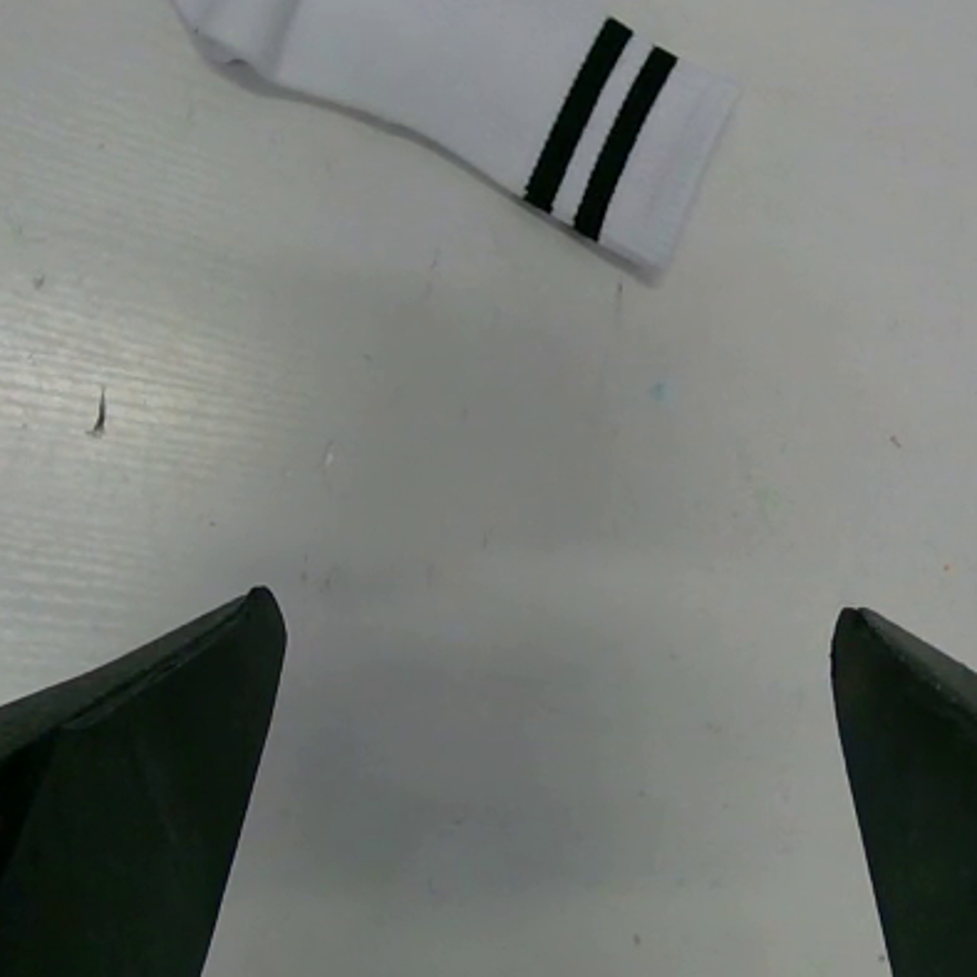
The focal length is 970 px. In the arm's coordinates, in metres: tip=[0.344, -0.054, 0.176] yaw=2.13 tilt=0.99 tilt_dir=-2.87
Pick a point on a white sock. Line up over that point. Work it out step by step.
White sock: pixel (407, 18)
Where the gripper would land: (364, 588)
Error right in the picture ~ 0.005 m
Error up in the picture ~ 0.174 m
Picture right, in the arm's axes = (cos(yaw), sin(yaw)) = (cos(2.13), sin(2.13)) = (-0.531, 0.848)
Picture up, in the arm's axes = (-sin(yaw), cos(yaw)) = (-0.848, -0.531)
Move = error right * picture right + error up * picture up = 0.005 * (-0.531, 0.848) + 0.174 * (-0.848, -0.531) = (-0.150, -0.088) m
Goal = tip + move = (0.344, -0.054) + (-0.150, -0.088) = (0.194, -0.142) m
Length of the move = sqrt((-0.150)**2 + (-0.088)**2) = 0.174 m
Lined up already (within 0.02 m)? 0.174 >= 0.02, so no
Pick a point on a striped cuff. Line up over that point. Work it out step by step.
Striped cuff: pixel (638, 125)
Where the gripper would land: (364, 588)
Error right in the picture ~ 0.082 m
Error up in the picture ~ 0.154 m
Picture right, in the arm's axes = (cos(yaw), sin(yaw)) = (cos(2.13), sin(2.13)) = (-0.531, 0.848)
Picture up, in the arm's axes = (-sin(yaw), cos(yaw)) = (-0.848, -0.531)
Move = error right * picture right + error up * picture up = 0.082 * (-0.531, 0.848) + 0.154 * (-0.848, -0.531) = (-0.174, -0.012) m
Goal = tip + move = (0.344, -0.054) + (-0.174, -0.012) = (0.170, -0.066) m
Length of the move = sqrt((-0.174)**2 + (-0.012)**2) = 0.174 m
Lined up already (within 0.02 m)? 0.174 >= 0.02, so no
